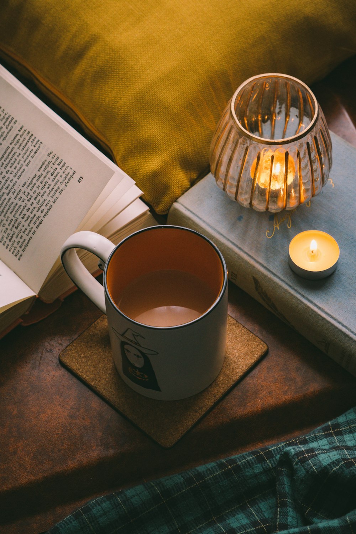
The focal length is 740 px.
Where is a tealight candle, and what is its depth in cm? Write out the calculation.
Location: (313, 255)
Edge pixels: (288, 254), (339, 255)
Size in the image = √((339 − 288)² + (255 − 254)²) = 51 px
Actual size ≈ 3.8 cm
Distance = focal length × actual size ÷ size in the image = 740 × 3.8 ÷ 51 = 55.1 cm
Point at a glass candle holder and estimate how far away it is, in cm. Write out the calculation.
Location: (271, 145)
Edge pixels: (266, 210), (277, 74)
Size in the image = √((277 − 266)² + (210 − 74)²) = 136 px
Actual size ≈ 10.3 cm
Distance = focal length × actual size ÷ size in the image = 740 × 10.3 ÷ 136 = 56.0 cm
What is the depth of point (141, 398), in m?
0.54
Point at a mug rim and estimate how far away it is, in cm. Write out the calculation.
Location: (174, 325)
Edge pixels: (102, 279), (226, 276)
Size in the image = √((226 − 102)² + (279 − 276)²) = 124 px
Actual size ≈ 7.7 cm
Distance = focal length × actual size ÷ size in the image = 740 × 7.7 ÷ 124 = 46.0 cm
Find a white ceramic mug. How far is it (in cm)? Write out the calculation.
Location: (135, 289)
Edge pixels: (124, 239), (200, 389)
Size in the image = √((200 − 124)² + (389 − 239)²) = 168 px
Actual size ≈ 11.4 cm
Distance = focal length × actual size ÷ size in the image = 740 × 11.4 ÷ 168 = 50.2 cm
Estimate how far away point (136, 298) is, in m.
0.52
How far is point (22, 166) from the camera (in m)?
0.58
